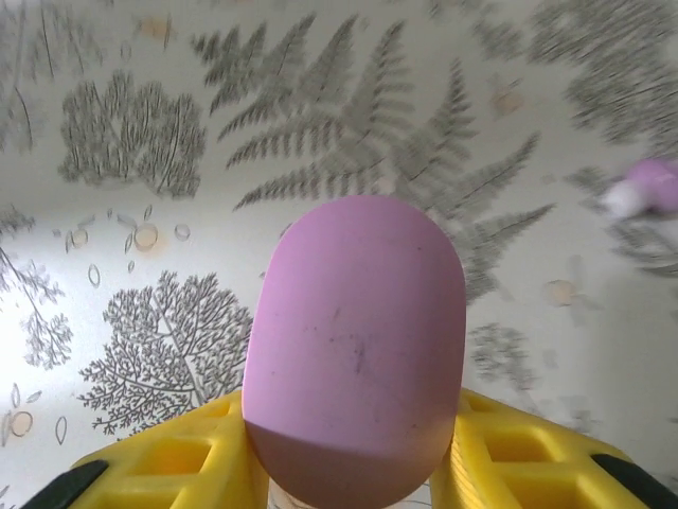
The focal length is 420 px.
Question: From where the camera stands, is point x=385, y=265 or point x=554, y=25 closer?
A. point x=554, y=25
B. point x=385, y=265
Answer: B

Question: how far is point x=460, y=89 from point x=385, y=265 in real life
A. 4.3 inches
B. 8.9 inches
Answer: A

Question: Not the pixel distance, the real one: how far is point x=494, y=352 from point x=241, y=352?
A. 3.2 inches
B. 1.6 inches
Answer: A

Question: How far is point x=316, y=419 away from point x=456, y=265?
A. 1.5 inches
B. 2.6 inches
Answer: A

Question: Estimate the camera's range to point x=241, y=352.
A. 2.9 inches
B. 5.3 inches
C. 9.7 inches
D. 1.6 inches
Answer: B

